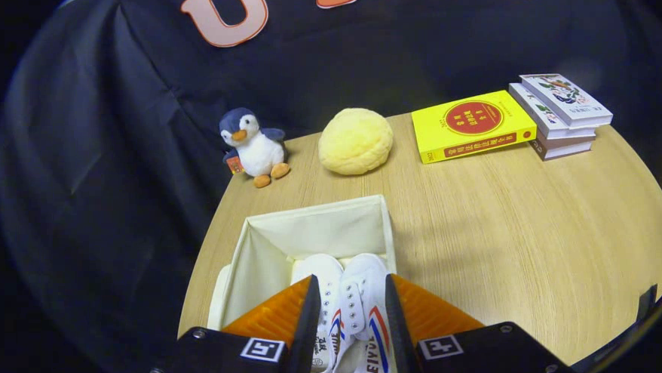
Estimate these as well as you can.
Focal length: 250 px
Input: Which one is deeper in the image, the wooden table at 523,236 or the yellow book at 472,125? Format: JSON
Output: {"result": "yellow book"}
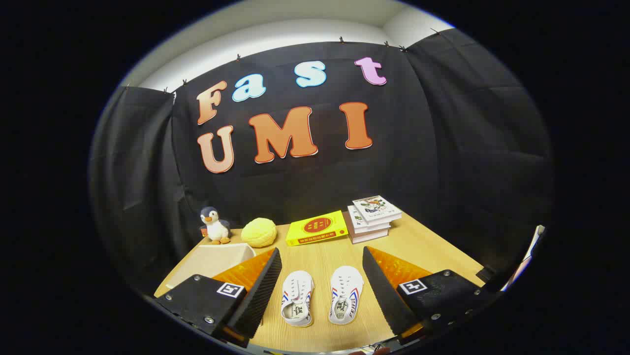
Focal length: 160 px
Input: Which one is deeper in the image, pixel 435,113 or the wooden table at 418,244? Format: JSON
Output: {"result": "pixel 435,113"}
